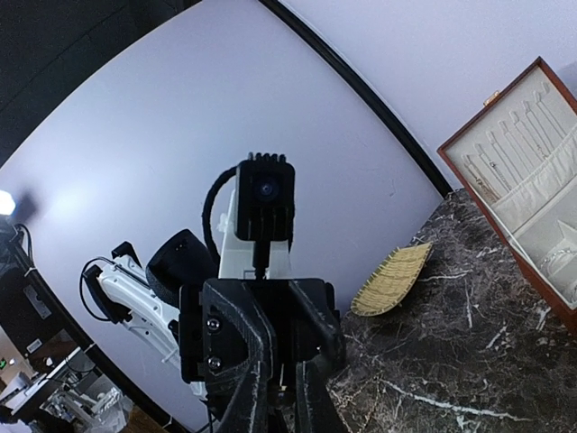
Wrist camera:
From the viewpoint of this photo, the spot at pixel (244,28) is 78.8 centimetres away.
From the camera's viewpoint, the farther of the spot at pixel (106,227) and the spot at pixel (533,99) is the spot at pixel (106,227).
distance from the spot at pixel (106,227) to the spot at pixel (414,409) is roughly 73.4 centimetres
